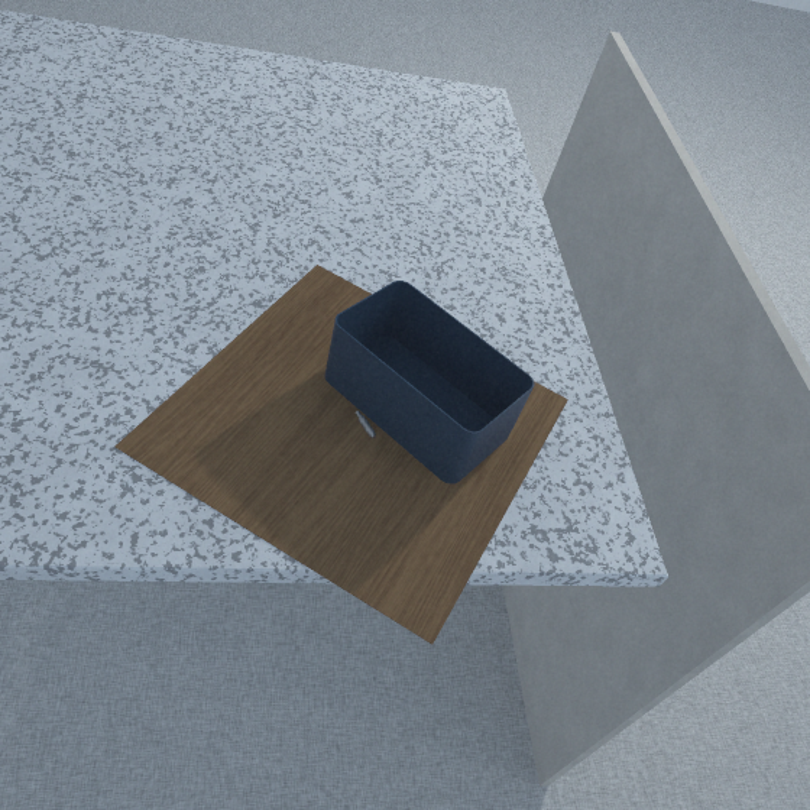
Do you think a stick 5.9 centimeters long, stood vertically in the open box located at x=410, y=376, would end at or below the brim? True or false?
True
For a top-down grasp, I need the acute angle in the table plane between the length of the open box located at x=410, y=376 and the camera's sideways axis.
42°
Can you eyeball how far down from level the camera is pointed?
49°
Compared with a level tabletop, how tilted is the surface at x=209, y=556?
0°
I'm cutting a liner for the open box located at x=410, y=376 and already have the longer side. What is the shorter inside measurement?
12.2 centimeters
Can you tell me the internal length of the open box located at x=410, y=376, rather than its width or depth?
21.5 centimeters
